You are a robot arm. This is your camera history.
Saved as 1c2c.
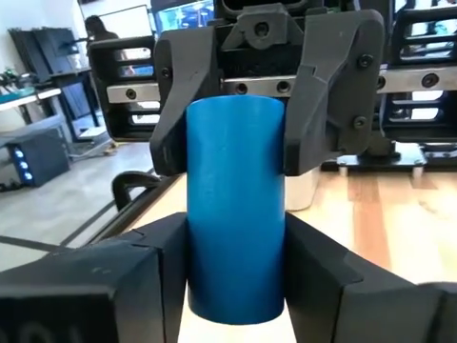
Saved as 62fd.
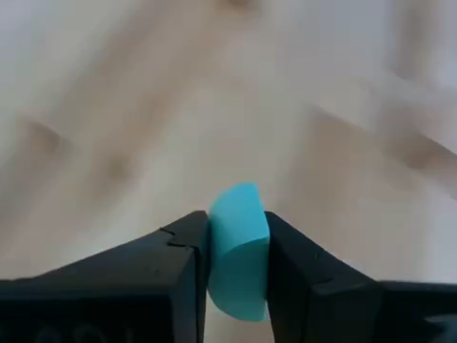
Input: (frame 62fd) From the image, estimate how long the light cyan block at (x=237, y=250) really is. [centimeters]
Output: It's 4.6 cm long.
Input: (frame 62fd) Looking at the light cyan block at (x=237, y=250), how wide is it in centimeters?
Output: About 1.6 cm.
